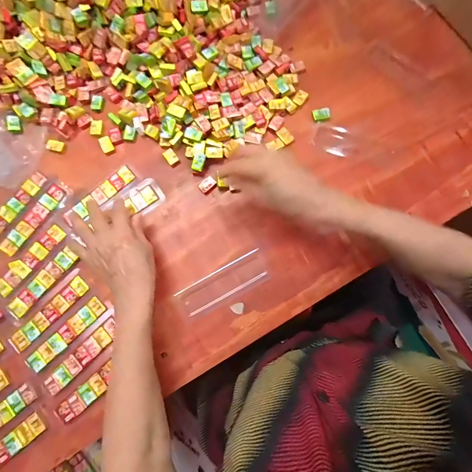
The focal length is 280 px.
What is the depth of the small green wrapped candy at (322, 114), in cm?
44.6
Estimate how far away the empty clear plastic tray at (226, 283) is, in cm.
40.2
